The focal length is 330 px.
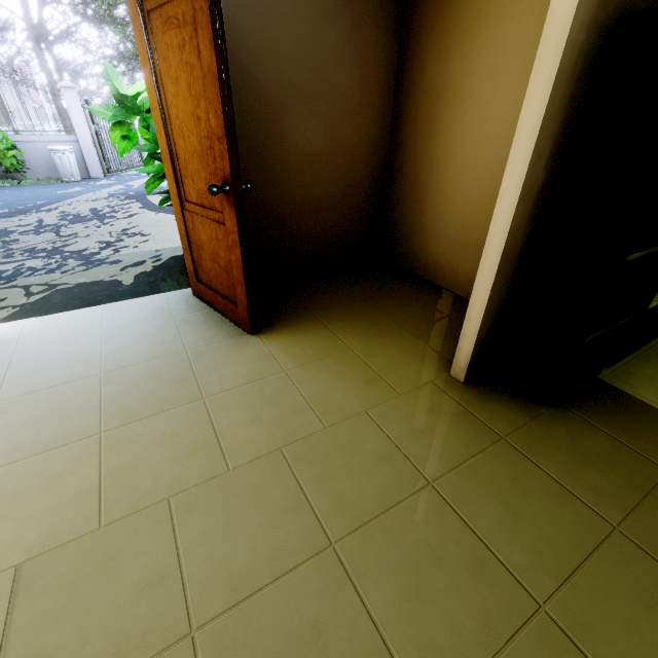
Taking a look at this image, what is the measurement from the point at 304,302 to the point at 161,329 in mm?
1143

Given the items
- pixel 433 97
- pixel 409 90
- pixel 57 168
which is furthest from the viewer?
pixel 57 168

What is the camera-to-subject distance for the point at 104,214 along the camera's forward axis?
6848 millimetres

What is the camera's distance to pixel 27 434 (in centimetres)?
163

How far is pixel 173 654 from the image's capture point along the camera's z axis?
970 mm

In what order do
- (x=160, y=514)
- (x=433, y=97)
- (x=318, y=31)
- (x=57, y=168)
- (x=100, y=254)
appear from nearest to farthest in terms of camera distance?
(x=160, y=514) → (x=318, y=31) → (x=433, y=97) → (x=100, y=254) → (x=57, y=168)

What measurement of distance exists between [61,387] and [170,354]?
1.97 feet

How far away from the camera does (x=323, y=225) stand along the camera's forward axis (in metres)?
3.40

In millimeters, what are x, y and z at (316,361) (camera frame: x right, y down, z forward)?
(-85, 214, 2170)

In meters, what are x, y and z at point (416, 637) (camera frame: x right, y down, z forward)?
(0.27, 0.95, 1.01)

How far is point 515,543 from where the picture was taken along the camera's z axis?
124 centimetres

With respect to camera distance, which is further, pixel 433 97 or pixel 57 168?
pixel 57 168

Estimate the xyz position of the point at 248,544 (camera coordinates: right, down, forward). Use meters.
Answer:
(-0.30, 0.80, 1.22)

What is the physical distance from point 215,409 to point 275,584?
0.91m

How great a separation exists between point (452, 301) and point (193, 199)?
2257 millimetres

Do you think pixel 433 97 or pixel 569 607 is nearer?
pixel 569 607

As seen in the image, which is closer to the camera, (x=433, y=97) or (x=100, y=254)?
(x=433, y=97)

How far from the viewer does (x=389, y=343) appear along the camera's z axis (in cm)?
236

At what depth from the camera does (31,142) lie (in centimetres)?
995

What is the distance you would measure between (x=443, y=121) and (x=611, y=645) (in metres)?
3.20

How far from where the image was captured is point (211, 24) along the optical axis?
152cm

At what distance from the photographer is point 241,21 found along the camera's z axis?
7.59ft

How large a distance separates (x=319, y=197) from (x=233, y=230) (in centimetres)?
145
